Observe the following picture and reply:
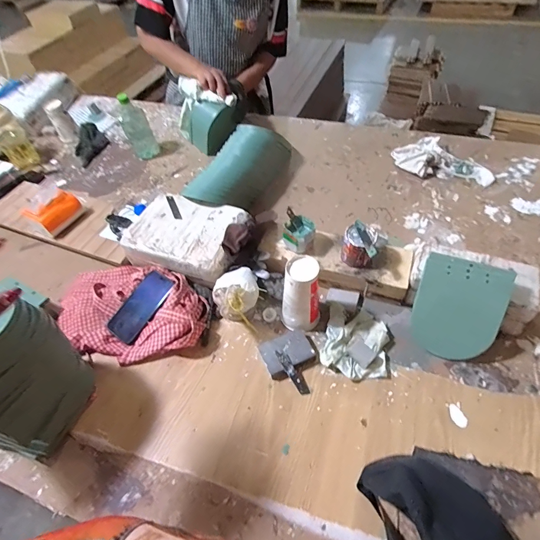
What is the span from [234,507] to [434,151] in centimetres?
101.2

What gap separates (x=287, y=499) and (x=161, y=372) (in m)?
0.331

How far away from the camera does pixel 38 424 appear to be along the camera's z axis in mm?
571

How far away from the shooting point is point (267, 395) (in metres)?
0.650

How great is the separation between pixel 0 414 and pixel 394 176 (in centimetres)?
105.3

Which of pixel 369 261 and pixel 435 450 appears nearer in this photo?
pixel 435 450

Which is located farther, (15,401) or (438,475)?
(15,401)

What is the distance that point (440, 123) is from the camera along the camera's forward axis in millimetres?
2019

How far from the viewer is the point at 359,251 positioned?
0.696 metres

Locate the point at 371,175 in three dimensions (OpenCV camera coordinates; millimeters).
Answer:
(309, -285, 1033)

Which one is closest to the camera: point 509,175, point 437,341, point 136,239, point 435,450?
point 435,450

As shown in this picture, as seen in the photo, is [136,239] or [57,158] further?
[57,158]

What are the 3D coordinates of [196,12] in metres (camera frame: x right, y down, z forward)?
(-0.234, -0.814, 1.076)

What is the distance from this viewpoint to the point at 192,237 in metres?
0.805

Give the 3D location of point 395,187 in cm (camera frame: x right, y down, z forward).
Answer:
(36.9, -24.1, 99.8)

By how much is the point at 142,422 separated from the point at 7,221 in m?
0.856

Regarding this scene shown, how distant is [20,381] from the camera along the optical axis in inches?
20.21

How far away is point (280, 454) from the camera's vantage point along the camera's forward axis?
22.75 inches

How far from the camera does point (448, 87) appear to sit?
7.043 feet

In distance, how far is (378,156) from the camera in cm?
108.7

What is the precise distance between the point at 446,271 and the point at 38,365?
720 mm

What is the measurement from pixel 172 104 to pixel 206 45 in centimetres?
33.0

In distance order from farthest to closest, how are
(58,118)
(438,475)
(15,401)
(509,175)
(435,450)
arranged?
(58,118), (509,175), (435,450), (15,401), (438,475)
